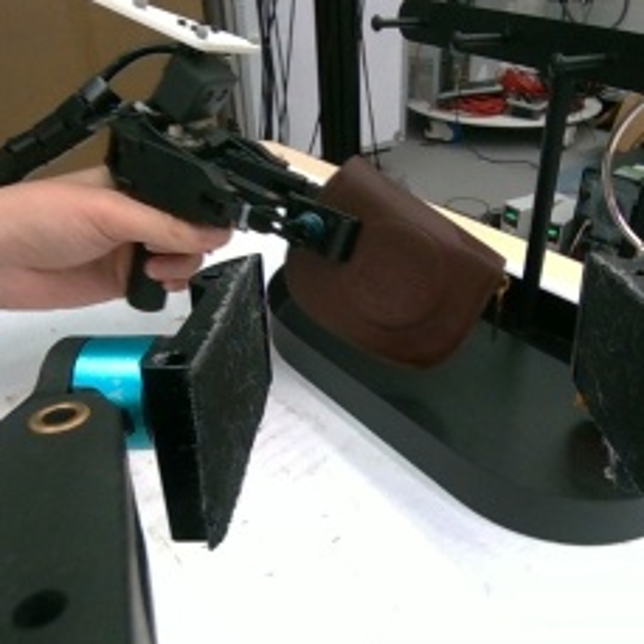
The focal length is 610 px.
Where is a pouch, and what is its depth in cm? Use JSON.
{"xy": [397, 279], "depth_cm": 31.7}
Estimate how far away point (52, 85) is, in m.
1.718
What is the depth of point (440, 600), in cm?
25.3
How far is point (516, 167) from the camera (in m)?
2.689
